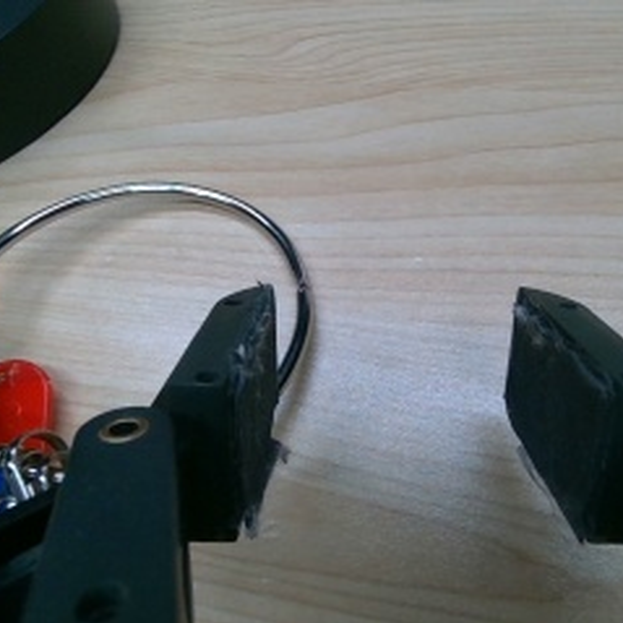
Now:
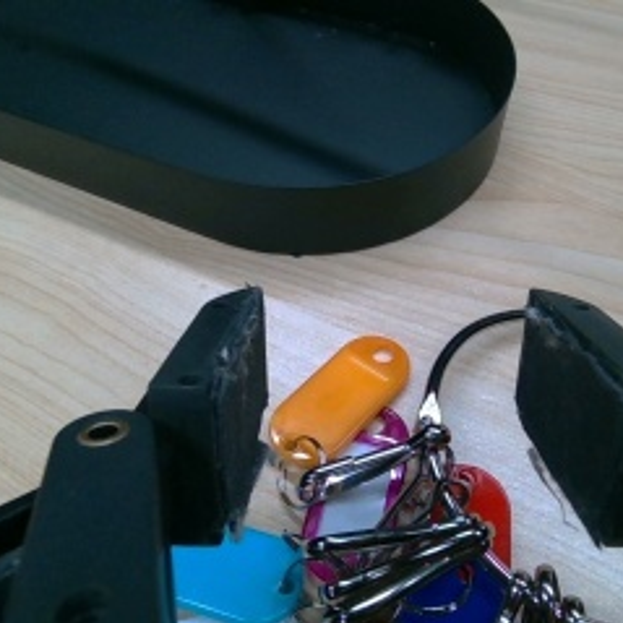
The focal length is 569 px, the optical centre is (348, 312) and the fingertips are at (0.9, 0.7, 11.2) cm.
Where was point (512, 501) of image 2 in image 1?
[58, 383]
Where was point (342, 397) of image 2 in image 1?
out of view
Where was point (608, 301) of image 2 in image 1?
[209, 161]
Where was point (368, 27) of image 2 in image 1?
out of view
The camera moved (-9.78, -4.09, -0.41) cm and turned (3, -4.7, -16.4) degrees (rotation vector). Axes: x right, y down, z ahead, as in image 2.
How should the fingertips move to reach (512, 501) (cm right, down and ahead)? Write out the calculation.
Match in image 1: (58, 383)
Lens distortion: small
Without the rotation = (58, 383) rotated by (-3, 4.7, 16.4) degrees = (101, 334)
Shift in x = 101 - 512 = -411 px
Pixels from centre = 101 - 348 = -247 px
Depth = (focal length * move right - pixels from centre * move ahead) / shift = (569 * (-9.78) - (-247) * (-0.41)) / (-411) = (-5564.82 - 101.27) / (-411) = -5666.09 / (-411) = 13.8 cm
Right of the camera = (x - centre x) * depth / focal length = (512 - 348) * 13.8 / 569 = 4.0 cm
Down from the camera = (y - centre y) * depth / focal length = (501 - 312) * 13.8 / 569 = 4.6 cm
Offset = (right, down, depth) - fingertips = (4.0, 4.6, 13.8) - (0.9, 0.7, 11.2) = (3.1, 3.9, 2.6) cm
Between the fingers? no
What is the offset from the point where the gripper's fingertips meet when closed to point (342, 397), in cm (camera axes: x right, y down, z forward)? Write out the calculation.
Match in image 1: out of view, so can't triangulate
Depth by eye: about 15.4 cm
Right of the camera = (x - centre x) * depth / focal length = (342 - 348) * 15.4 / 569 = -0.2 cm
Down from the camera = (y - centre y) * depth / focal length = (397 - 312) * 15.4 / 569 = 2.3 cm
Offset = (right, down, depth) - fingertips = (-0.2, 2.3, 15.4) - (0.9, 0.7, 11.2) = (-1.1, 1.6, 4.2) cm
Between the fingers? no
